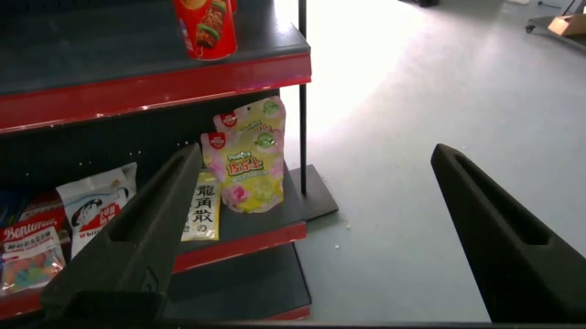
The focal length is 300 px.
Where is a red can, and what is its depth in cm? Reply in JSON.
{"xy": [206, 19], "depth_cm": 34.2}
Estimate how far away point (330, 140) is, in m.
1.686
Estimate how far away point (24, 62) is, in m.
0.392
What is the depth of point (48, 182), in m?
0.781
